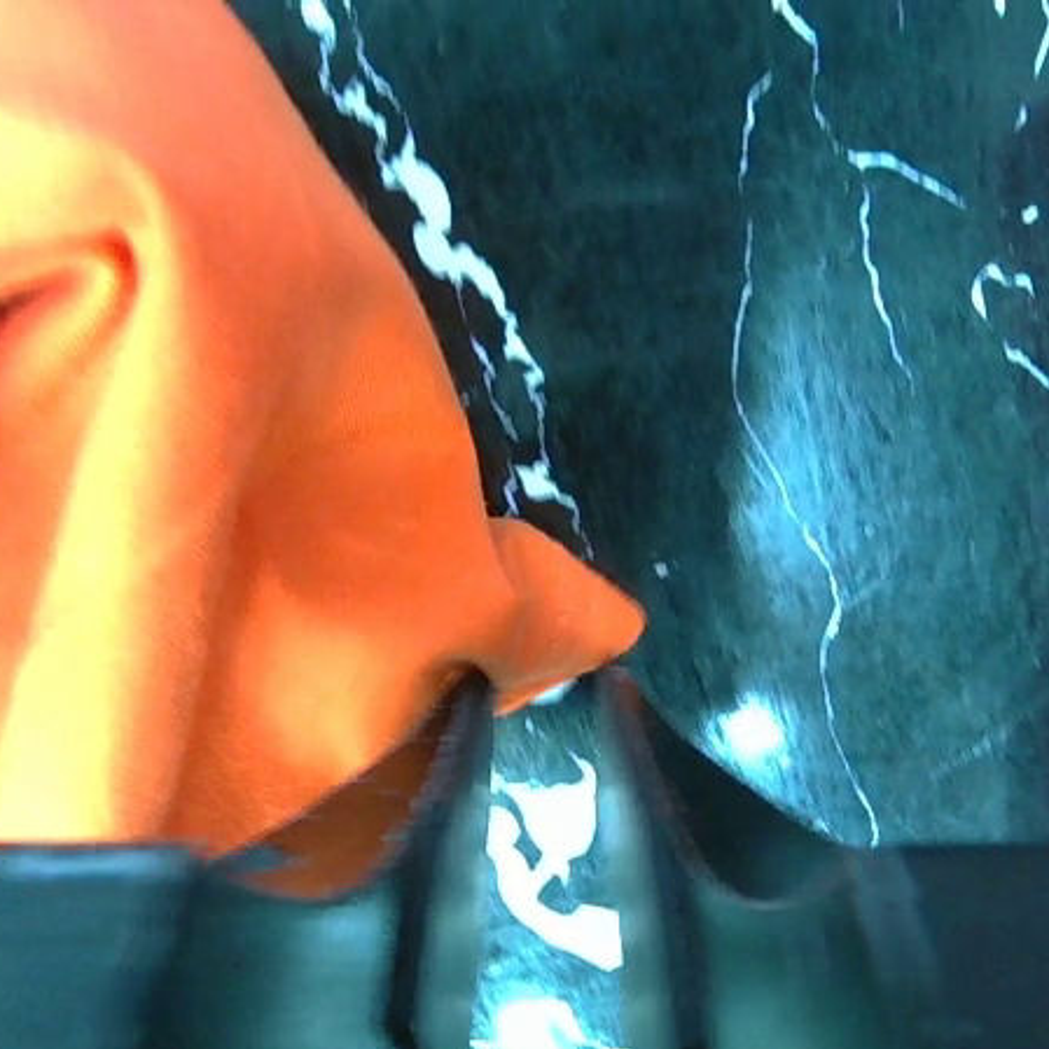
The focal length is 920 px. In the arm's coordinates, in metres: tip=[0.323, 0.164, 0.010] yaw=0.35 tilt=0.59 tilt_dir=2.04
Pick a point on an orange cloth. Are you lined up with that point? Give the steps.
Orange cloth: at (153, 554)
Where the gripper would land: (542, 689)
Gap right in the image ≈ -0.045 m
Gap up in the image ≈ 0.031 m
Image right, in the arm's axes = (cos(yaw), sin(yaw)) = (cos(0.35), sin(0.35)) = (0.939, 0.343)
Image up, in the arm's axes = (-sin(yaw), cos(yaw)) = (-0.343, 0.939)
Move = gap right × image right + gap up × image up = -0.045 × (0.939, 0.343) + 0.031 × (-0.343, 0.939) = (-0.053, 0.014) m
Goal = tip + move = (0.323, 0.164) + (-0.053, 0.014) = (0.270, 0.178) m
Length of the move = √((-0.053)² + 0.014²) = 0.055 m
Lined up (within 0.02 m)? 0.055 ≥ 0.02, so no
